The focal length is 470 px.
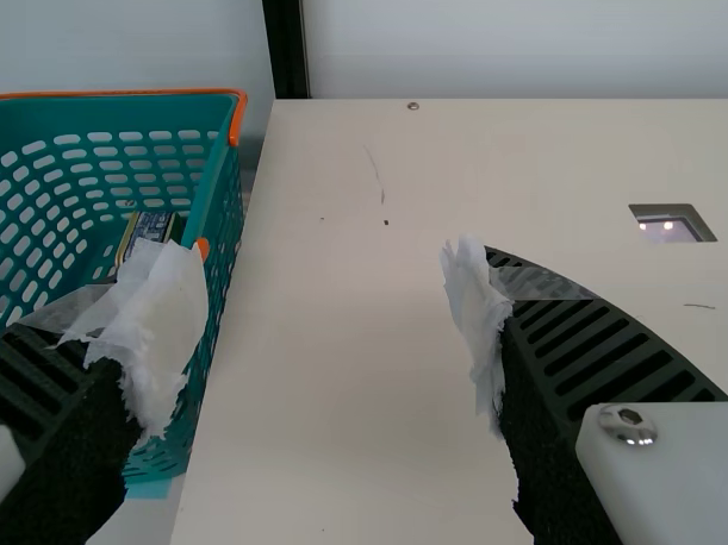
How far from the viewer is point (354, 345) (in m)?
0.337

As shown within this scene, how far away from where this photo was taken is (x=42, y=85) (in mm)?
577

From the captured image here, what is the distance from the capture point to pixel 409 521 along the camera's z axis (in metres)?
0.266

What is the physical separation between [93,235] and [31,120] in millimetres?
144

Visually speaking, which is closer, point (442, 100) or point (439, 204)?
point (439, 204)

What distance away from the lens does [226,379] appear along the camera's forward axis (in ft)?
1.045

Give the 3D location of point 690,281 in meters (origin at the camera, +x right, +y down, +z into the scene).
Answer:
(0.268, 0.007, 0.378)

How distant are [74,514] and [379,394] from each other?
0.245 metres

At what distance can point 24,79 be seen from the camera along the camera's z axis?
57.2cm

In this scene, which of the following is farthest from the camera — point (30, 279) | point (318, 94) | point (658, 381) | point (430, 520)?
point (318, 94)

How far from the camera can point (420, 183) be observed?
0.449 m

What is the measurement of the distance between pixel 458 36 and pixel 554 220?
278 millimetres

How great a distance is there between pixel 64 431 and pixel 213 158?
32.2 cm

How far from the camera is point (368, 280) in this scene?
374 millimetres

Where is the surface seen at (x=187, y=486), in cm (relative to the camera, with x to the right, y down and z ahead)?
(-10.4, 12.6, 27.5)

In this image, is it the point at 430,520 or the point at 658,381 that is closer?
the point at 658,381

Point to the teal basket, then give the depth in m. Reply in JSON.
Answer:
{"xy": [225, 237], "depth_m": 0.368}

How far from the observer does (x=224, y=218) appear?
36.6 centimetres
